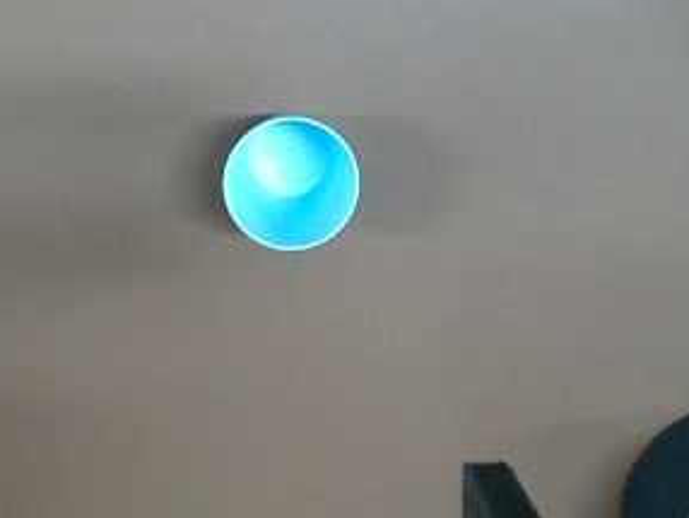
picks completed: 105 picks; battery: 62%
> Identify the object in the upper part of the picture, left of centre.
It is a bright blue cup seen from above.
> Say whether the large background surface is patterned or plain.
It is plain, with no printed pattern, only soft shadows.
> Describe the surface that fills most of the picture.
A plain grey-brown flat surface.
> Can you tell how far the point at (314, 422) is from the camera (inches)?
26.0 inches.
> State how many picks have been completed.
105 picks
